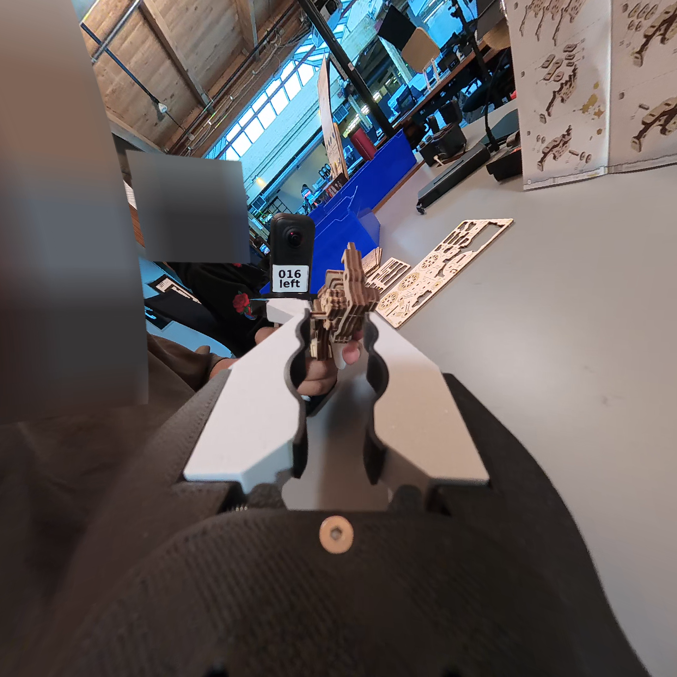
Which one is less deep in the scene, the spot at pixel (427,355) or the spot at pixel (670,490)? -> The spot at pixel (670,490)
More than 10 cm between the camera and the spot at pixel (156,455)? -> No
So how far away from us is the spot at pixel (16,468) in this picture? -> 19.3 cm
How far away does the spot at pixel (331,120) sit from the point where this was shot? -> 115.1 cm
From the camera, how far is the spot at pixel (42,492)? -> 19.3 cm
